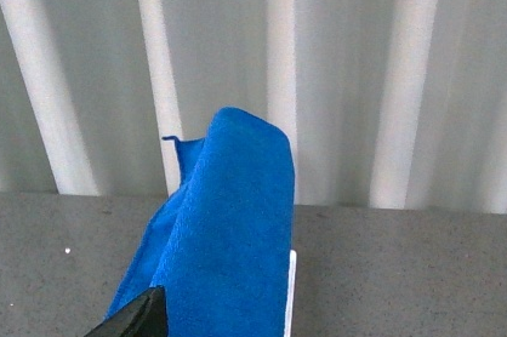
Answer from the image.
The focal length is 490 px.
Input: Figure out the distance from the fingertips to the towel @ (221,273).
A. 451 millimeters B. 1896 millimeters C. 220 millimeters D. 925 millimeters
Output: C
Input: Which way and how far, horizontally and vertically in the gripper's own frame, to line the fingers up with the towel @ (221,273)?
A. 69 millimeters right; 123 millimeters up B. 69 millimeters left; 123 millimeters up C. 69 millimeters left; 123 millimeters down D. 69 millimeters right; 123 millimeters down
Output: C
